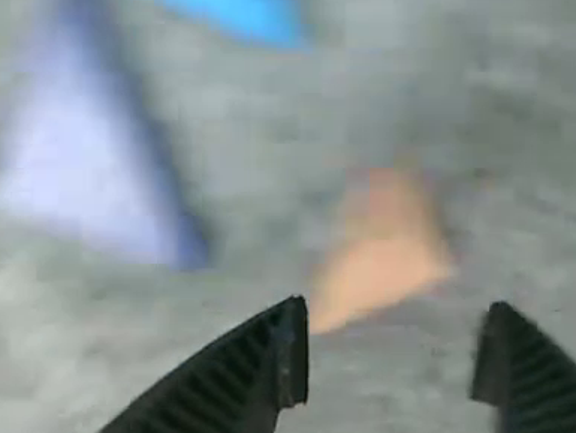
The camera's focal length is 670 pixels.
depth reading for the surface at x=355, y=105:
14.7 cm.
sensor-to-surface at x=546, y=0 distance:
13.5 cm.
3D dist the surface at x=53, y=56 to the surface at x=180, y=203:
4.0 cm.
spatial distance the surface at x=546, y=0 to the surface at x=355, y=105:
4.5 cm.
the surface at x=180, y=203 depth value:
15.9 cm.
nearest to cam (the surface at x=38, y=394|the surface at x=53, y=56):
The surface at x=53, y=56.
measured depth of the surface at x=454, y=271:
15.9 cm.
